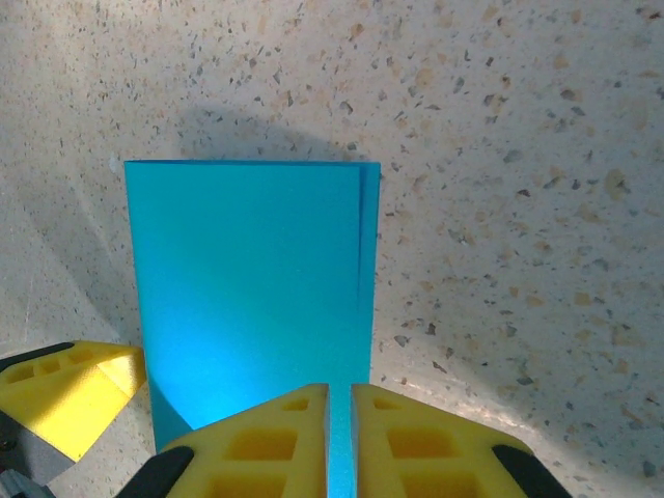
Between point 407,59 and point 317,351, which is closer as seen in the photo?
point 407,59

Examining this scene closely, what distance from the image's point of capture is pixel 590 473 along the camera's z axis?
0.284 feet

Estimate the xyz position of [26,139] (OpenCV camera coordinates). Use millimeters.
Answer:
(-209, -77, 273)

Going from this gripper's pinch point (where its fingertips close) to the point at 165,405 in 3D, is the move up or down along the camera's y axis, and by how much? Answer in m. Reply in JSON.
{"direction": "down", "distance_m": 0.021}

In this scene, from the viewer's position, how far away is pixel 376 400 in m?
0.081

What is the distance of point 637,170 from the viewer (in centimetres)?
7.4

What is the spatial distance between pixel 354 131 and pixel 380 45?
0.87 inches

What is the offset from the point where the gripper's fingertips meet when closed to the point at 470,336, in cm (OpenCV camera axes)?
(3.2, -1.4, 0.6)

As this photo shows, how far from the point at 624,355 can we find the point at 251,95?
123mm

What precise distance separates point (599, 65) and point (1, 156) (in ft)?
1.277

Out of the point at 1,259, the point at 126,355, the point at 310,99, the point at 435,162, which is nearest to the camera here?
the point at 435,162

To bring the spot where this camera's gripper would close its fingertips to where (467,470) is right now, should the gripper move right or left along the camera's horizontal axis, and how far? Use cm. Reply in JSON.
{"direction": "right", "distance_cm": 1.8}

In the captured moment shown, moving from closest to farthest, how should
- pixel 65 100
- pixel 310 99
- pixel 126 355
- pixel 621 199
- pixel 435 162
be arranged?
pixel 621 199 → pixel 435 162 → pixel 310 99 → pixel 126 355 → pixel 65 100

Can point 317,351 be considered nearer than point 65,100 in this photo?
Yes

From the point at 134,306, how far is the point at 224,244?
0.377ft

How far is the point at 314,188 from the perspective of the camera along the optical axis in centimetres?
11.1

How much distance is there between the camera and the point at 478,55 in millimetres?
88

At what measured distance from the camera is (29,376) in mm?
182

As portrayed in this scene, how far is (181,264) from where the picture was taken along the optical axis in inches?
5.12

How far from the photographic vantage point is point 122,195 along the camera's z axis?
0.199 metres

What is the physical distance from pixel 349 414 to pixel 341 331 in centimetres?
2.7

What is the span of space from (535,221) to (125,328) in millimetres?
211

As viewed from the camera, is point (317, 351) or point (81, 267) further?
point (81, 267)

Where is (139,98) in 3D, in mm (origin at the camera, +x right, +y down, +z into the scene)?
(-85, -68, 176)

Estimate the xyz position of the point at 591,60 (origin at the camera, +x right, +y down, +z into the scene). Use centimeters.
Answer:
(4.9, -3.6, 7.6)

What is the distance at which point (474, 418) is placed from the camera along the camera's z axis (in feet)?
0.332

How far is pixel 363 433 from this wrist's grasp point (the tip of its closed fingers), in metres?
0.025
